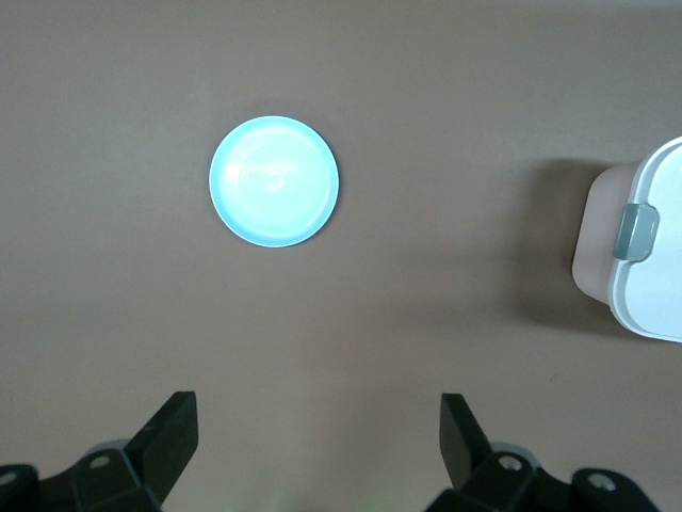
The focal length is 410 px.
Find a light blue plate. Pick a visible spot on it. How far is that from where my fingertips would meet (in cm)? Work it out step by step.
Where the fingertips would meet: pixel (318, 416), depth ≈ 16.4 cm
Light blue plate: pixel (273, 176), depth ≈ 60.4 cm
Forward = object depth − fingertip depth = 60.4 − 16.4 = 44.0 cm
Right of the fingertips ≈ -9.4 cm
Down from the fingertips ≈ -18.5 cm
Straight-line distance = √(forward² + right² + down²) = √(44.0² + (-9.4)² + (-18.5)²) = 48.6 cm
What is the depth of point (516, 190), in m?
0.613
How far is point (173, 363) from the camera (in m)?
0.647
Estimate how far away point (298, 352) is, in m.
0.646
